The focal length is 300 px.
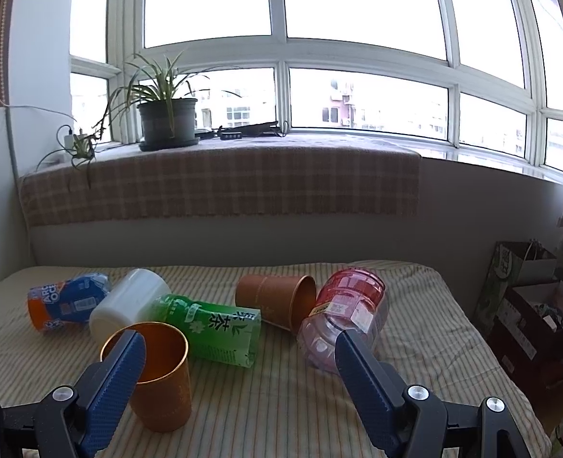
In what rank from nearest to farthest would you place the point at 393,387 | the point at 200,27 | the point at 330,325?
the point at 393,387 → the point at 330,325 → the point at 200,27

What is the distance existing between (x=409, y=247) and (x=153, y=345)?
55.8 cm

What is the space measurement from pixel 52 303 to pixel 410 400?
1.285 ft

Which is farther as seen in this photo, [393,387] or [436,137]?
[436,137]

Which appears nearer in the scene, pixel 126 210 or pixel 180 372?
pixel 180 372

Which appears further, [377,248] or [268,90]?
[268,90]

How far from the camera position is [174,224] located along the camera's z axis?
56.4 cm

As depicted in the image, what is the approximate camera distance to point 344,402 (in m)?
0.238

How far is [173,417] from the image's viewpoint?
7.58 inches

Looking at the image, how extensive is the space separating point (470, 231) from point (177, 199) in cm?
66.6

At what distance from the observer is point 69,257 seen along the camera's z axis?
569 millimetres

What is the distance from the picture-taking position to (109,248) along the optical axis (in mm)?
569

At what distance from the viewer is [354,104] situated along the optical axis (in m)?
1.241

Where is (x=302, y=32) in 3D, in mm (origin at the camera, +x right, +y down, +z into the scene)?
(122, -876, 1116)

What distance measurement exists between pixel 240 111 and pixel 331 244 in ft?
2.905

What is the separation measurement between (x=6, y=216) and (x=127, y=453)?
63.5 cm

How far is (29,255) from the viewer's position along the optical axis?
0.546m

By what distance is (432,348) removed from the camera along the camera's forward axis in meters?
0.299

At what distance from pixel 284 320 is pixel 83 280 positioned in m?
0.258

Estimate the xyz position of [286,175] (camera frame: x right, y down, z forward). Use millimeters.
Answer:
(10, -100, 548)

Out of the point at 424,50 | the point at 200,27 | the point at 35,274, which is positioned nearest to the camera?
the point at 35,274

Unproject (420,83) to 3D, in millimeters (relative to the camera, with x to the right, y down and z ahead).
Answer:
(690, -706, 1202)

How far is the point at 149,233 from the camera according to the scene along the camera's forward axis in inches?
22.26
